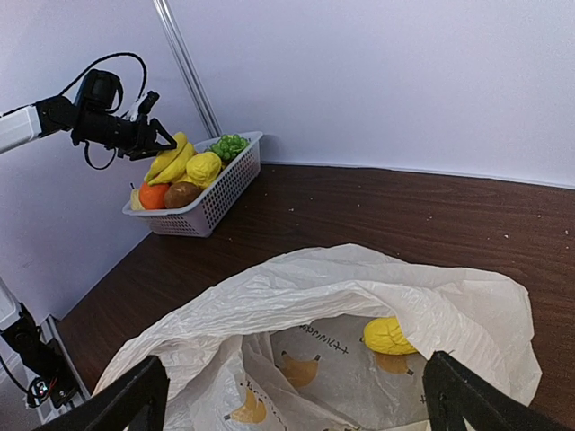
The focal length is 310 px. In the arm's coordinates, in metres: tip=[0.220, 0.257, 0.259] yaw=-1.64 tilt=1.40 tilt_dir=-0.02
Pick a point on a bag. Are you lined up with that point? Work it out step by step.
Bag: at (264, 354)
Where the gripper would land if it went straight down: below the picture
Error right in the picture ≈ -0.117 m
Error up in the picture ≈ 0.160 m
Picture right, in the arm's axes = (cos(yaw), sin(yaw)) = (cos(-1.64), sin(-1.64)) = (-0.069, -0.998)
Picture up, in the arm's axes = (-sin(yaw), cos(yaw)) = (0.998, -0.069)
Move = error right × picture right + error up × picture up = -0.117 × (-0.069, -0.998) + 0.160 × (0.998, -0.069) = (0.168, 0.106) m
New position = tip + move = (0.220, 0.257) + (0.168, 0.106) = (0.388, 0.363) m
Length of the move = √(0.168² + 0.106²) = 0.199 m
Lined up (within 0.02 m)? 0.199 ≥ 0.02, so no
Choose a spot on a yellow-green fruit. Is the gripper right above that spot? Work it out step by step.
Yellow-green fruit: at (384, 337)
Where the gripper would land if it went straight down: below the picture
Error right in the picture ≈ 0.037 m
Error up in the picture ≈ 0.135 m
Picture right, in the arm's axes = (cos(yaw), sin(yaw)) = (cos(-1.64), sin(-1.64)) = (-0.069, -0.998)
Picture up, in the arm's axes = (-sin(yaw), cos(yaw)) = (0.998, -0.069)
Move = error right × picture right + error up × picture up = 0.037 × (-0.069, -0.998) + 0.135 × (0.998, -0.069) = (0.132, -0.046) m
New position = tip + move = (0.220, 0.257) + (0.132, -0.046) = (0.352, 0.211) m
Length of the move = √(0.132² + (-0.046)²) = 0.140 m
Lined up (within 0.02 m)? 0.140 ≥ 0.02, so no
